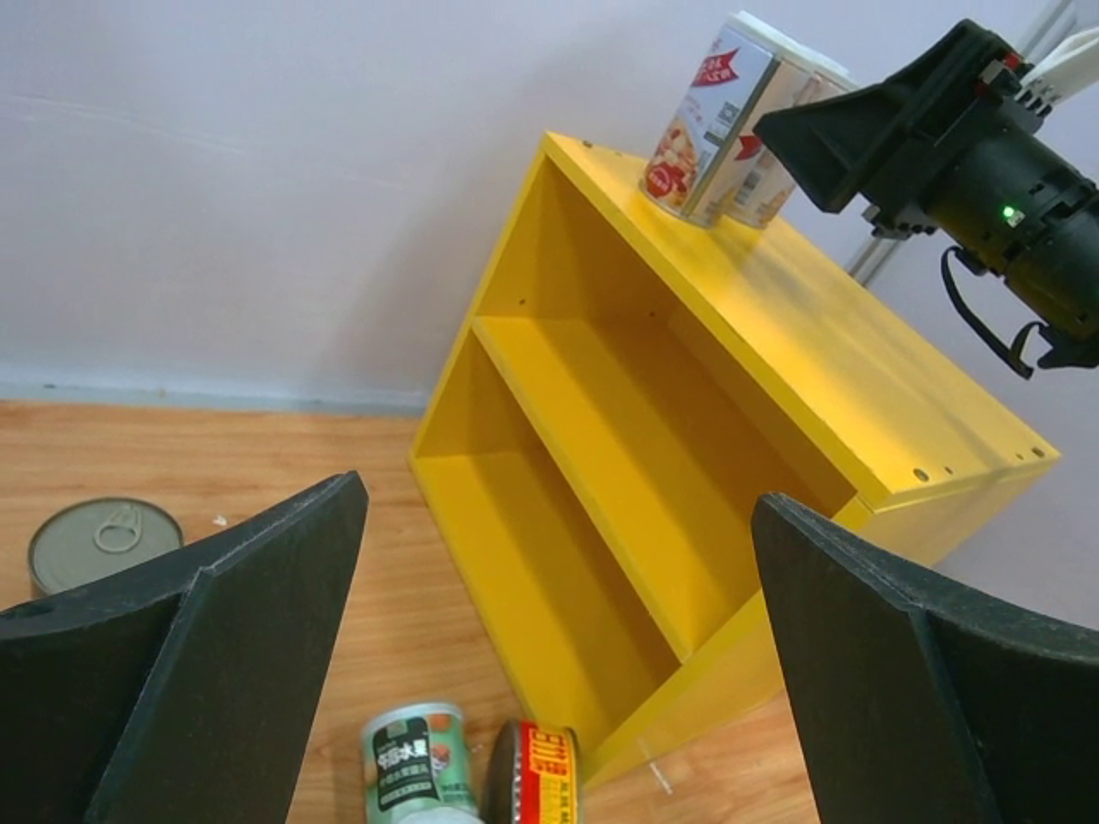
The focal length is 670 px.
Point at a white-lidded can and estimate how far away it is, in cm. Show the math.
Location: (749, 76)
Opposite edges: (686, 95), (762, 146)
Span in the image = √((762 - 686)² + (146 - 95)²) = 92 px
True span ≈ 6.0 cm
Depth = focal length × true span / span in the image = 670 × 6.0 / 92 = 43.7 cm
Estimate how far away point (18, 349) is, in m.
0.549
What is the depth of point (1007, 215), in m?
0.321
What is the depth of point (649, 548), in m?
0.443
